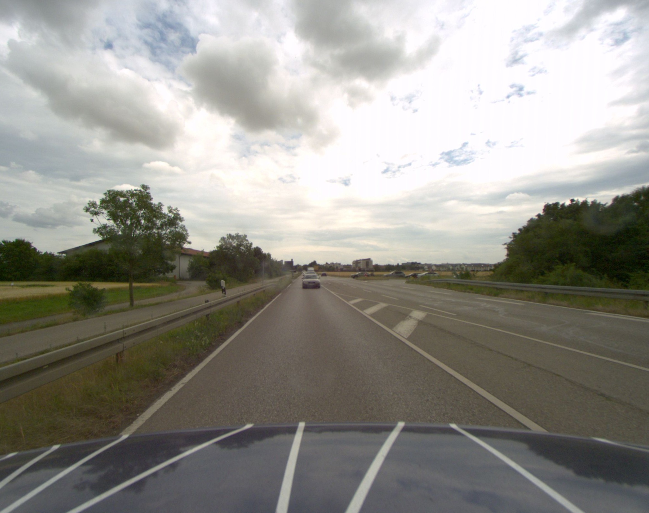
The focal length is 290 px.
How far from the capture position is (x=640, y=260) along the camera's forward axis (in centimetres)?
2282

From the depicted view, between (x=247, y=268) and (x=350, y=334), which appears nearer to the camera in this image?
(x=350, y=334)

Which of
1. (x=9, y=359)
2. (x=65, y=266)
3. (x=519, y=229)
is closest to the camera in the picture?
(x=9, y=359)

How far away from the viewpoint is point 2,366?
17.2ft

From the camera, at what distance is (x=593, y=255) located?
77.5 ft

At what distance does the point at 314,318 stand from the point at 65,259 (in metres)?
59.7

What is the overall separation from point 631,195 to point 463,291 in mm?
23366

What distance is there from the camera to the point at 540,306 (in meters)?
12.6

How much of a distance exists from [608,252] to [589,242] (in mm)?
1276

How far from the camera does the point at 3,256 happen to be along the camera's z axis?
4788 cm

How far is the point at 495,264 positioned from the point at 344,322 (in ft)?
110

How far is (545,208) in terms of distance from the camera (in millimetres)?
37015

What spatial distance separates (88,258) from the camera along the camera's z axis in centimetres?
4831

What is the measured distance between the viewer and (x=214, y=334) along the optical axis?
7162mm

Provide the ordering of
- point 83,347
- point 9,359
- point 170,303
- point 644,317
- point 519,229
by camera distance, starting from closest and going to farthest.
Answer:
1. point 9,359
2. point 83,347
3. point 644,317
4. point 170,303
5. point 519,229

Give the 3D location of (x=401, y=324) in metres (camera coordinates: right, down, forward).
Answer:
(2.27, 2.08, 8.94)

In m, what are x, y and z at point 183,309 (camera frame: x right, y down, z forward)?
(-7.24, 2.71, 14.22)

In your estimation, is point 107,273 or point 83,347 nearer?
point 83,347

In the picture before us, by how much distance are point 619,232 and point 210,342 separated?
29376 millimetres

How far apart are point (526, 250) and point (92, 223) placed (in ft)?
94.4

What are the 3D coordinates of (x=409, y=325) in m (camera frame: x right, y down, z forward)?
(2.49, 2.09, 8.90)

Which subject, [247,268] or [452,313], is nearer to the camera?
[452,313]

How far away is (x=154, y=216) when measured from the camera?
15.3 metres
